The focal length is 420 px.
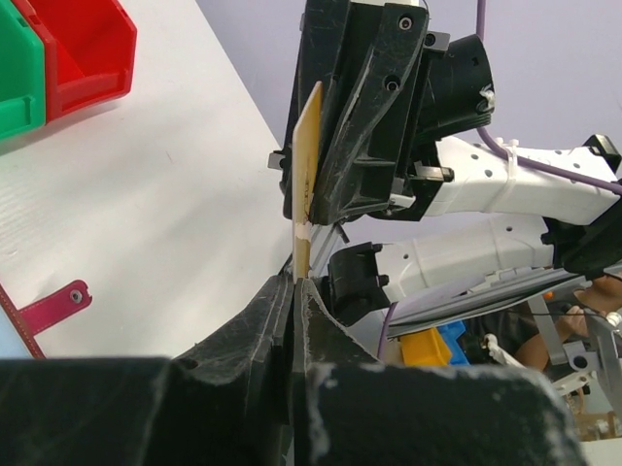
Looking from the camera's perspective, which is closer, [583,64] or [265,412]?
[265,412]

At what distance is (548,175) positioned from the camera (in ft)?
1.26

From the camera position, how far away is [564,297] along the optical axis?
2.705ft

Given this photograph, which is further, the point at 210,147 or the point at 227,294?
the point at 210,147

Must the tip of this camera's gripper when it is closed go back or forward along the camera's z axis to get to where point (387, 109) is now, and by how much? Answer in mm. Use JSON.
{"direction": "forward", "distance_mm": 51}

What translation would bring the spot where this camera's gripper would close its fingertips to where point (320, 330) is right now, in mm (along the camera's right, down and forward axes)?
(8, 3, -57)

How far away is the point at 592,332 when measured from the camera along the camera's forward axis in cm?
79.7

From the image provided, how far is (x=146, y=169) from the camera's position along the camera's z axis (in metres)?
0.46

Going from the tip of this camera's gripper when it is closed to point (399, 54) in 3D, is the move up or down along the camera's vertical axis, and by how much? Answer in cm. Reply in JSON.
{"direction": "up", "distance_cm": 10.3}

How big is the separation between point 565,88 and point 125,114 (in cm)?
63.8

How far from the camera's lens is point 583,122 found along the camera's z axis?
670 mm

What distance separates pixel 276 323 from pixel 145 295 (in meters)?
0.34

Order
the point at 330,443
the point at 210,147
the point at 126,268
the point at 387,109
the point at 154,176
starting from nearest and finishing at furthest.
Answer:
the point at 330,443
the point at 387,109
the point at 126,268
the point at 154,176
the point at 210,147

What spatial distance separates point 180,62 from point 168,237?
0.30m

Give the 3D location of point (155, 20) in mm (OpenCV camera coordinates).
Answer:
(-221, -300, 593)

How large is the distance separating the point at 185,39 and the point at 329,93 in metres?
0.54

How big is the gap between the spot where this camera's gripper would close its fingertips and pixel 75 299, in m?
0.23

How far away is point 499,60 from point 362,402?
749 mm

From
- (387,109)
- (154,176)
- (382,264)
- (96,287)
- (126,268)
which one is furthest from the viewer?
(382,264)

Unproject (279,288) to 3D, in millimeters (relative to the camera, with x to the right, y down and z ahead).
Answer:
(-9, 17, 126)

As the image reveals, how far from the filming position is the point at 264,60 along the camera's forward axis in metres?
0.75

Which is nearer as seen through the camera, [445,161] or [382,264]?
[445,161]

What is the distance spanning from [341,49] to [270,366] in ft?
0.58

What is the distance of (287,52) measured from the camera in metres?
0.73

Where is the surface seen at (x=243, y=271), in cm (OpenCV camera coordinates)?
(-8.8, 5.0, 54.7)

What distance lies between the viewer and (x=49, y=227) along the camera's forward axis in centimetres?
34.0

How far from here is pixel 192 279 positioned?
1.512ft
